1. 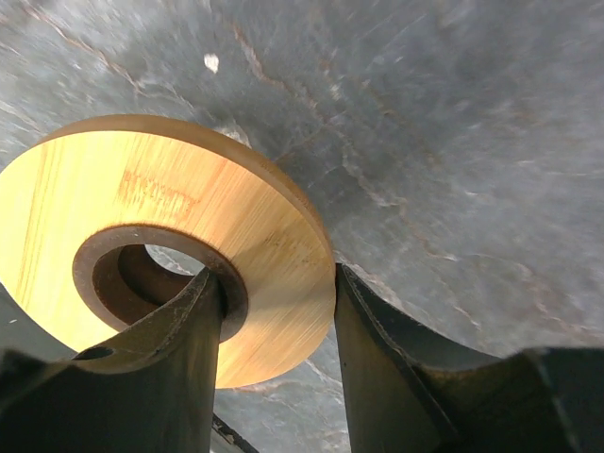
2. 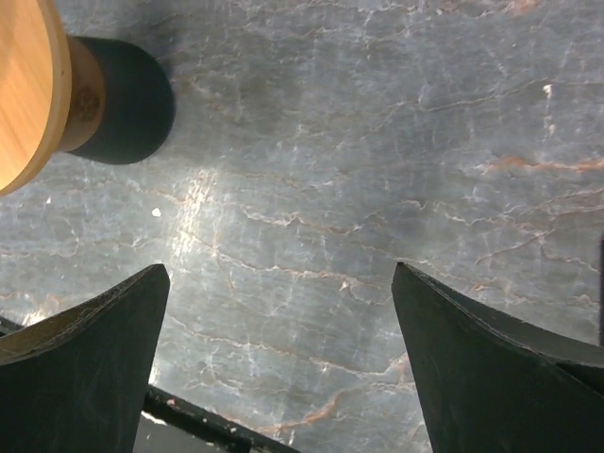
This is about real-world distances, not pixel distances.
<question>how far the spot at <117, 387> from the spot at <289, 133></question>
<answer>22.3 cm</answer>
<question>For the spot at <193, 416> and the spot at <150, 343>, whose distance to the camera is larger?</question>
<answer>the spot at <193, 416></answer>
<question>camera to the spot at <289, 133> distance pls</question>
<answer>29.3 cm</answer>
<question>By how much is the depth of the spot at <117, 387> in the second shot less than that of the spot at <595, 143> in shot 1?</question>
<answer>9.2 cm</answer>
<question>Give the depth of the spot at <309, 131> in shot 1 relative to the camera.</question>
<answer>19.0 cm</answer>
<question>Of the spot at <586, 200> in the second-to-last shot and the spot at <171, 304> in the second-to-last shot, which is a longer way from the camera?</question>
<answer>the spot at <586, 200> in the second-to-last shot</answer>
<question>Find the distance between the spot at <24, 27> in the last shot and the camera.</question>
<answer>15.8 cm</answer>
